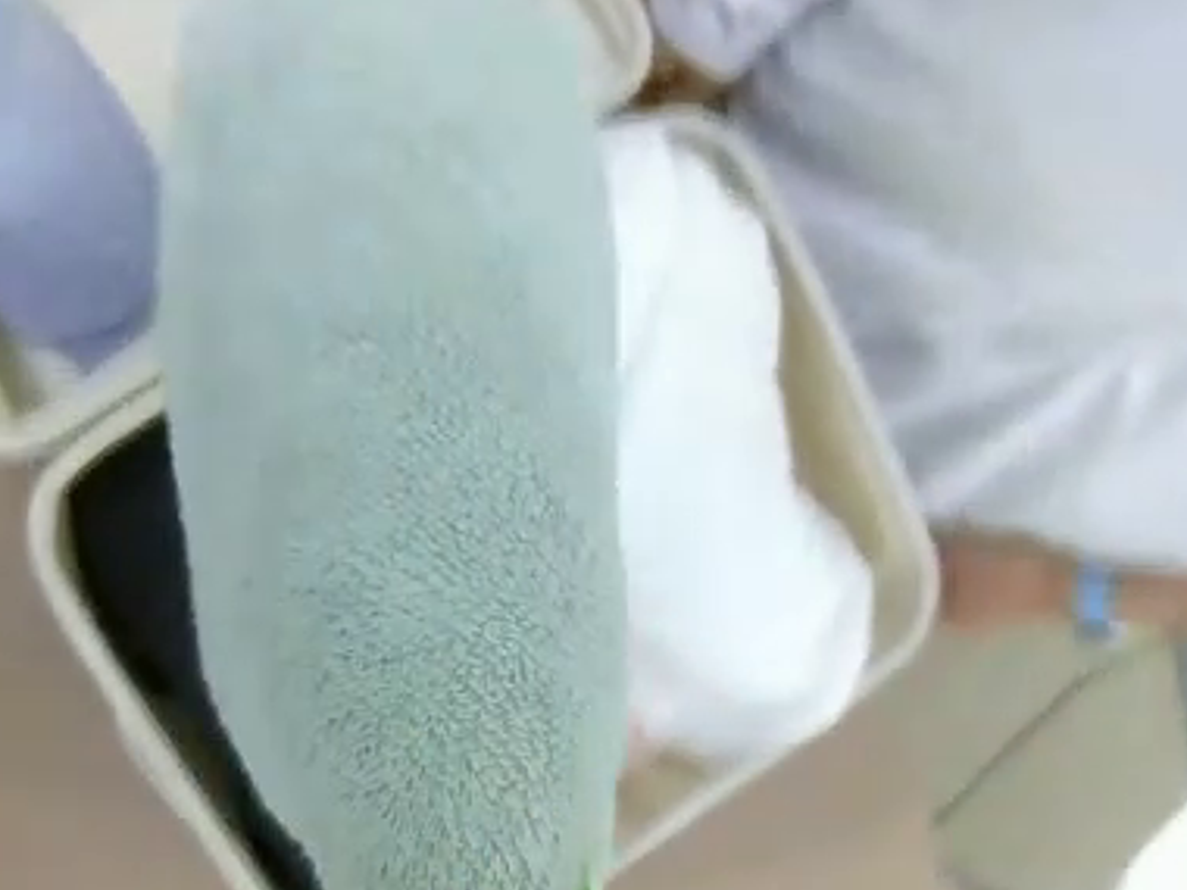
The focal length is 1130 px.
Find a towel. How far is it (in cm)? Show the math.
Position in the image: (392, 285)
Edges: (198, 618), (620, 604)
Size in the image = sqrt((620 - 198)**2 + (618 - 604)**2) = 422 px
Actual size ~ 5.0 cm
Depth = focal length * actual size / size in the image = 1130 * 5.0 / 422 = 13.4 cm
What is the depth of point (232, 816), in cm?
39.3
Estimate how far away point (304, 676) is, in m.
0.119
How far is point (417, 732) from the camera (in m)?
0.114
